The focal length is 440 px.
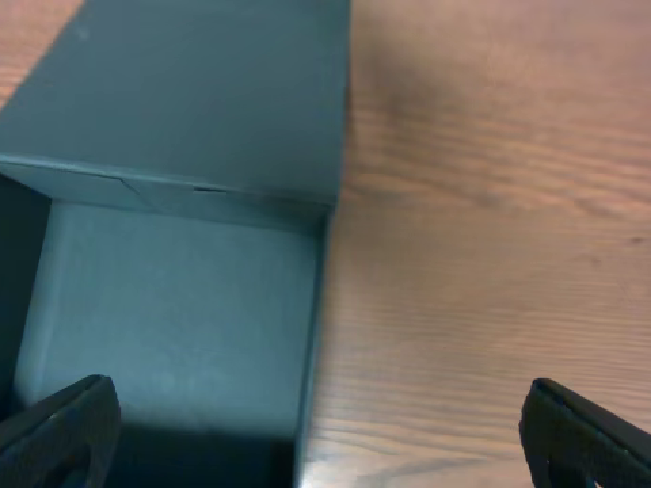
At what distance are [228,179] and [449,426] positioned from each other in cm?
22.7

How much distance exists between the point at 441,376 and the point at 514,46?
269mm

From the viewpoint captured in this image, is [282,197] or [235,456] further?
[235,456]

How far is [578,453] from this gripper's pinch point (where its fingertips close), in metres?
0.050

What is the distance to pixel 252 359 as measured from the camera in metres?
0.305

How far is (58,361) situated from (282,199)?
195mm

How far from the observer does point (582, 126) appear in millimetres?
354

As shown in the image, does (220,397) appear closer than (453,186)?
Yes

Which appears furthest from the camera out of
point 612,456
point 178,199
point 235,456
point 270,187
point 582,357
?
point 582,357

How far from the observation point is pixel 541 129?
0.350 metres

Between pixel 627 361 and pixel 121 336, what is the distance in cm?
36.7

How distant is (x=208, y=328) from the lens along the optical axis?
12.02 inches

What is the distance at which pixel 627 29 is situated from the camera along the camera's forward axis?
37.1 cm

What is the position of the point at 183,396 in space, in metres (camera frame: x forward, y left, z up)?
(0.298, 0.097, -0.104)

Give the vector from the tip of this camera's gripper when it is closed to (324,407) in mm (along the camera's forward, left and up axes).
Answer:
(210, -2, -79)

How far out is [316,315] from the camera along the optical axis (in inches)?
11.63

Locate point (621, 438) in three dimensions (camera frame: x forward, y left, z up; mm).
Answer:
(68, -46, -30)

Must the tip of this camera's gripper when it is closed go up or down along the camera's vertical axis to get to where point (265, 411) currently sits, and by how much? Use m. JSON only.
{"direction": "down", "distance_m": 0.081}

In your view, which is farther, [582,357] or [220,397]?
[582,357]

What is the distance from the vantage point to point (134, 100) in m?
0.260

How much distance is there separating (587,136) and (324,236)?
23.3 cm

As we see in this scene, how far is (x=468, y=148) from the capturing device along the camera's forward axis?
343 mm

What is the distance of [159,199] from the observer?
0.272 m

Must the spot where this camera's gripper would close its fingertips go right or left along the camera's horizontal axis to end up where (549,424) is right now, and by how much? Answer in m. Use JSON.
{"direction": "right", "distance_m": 0.046}

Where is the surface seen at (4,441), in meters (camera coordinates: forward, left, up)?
(0.064, 0.048, -0.029)

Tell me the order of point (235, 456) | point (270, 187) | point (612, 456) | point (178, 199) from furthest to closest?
point (235, 456)
point (178, 199)
point (270, 187)
point (612, 456)

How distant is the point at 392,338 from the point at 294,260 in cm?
8.9
